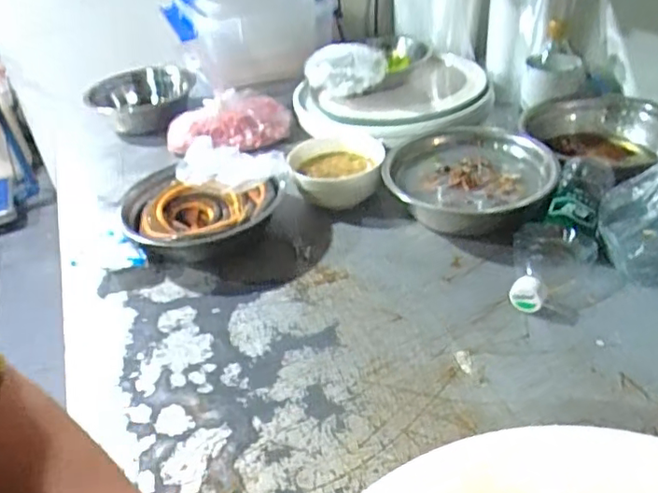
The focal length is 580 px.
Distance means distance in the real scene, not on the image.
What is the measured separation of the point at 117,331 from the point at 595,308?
49.5cm

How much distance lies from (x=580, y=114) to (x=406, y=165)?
0.881 ft

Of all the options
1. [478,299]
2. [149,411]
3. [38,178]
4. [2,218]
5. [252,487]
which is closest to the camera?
[252,487]

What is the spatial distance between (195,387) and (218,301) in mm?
123

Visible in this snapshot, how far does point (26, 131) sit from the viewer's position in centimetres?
227.9

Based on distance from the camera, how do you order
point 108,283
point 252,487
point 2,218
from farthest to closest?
point 2,218
point 108,283
point 252,487

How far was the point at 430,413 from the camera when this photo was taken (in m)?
0.498

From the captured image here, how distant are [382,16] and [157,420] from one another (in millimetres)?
971

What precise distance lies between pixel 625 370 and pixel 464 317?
0.490 ft

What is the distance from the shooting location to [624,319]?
0.570m

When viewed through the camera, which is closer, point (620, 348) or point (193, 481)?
point (193, 481)

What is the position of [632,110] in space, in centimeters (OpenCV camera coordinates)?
(41.4, -18.5, 79.8)

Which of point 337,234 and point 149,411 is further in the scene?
point 337,234

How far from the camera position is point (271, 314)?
61.7 centimetres

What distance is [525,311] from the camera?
583mm

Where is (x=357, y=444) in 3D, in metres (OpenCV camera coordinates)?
(0.024, 0.164, 0.479)

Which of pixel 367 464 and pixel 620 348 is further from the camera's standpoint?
pixel 620 348

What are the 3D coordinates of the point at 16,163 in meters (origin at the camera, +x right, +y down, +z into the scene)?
(-1.273, -0.336, 2.364)

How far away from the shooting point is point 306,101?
3.004 feet

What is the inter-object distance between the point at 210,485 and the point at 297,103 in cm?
61.4

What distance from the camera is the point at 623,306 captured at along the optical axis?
584mm

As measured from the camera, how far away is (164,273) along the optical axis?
685mm

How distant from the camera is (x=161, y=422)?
51.3cm
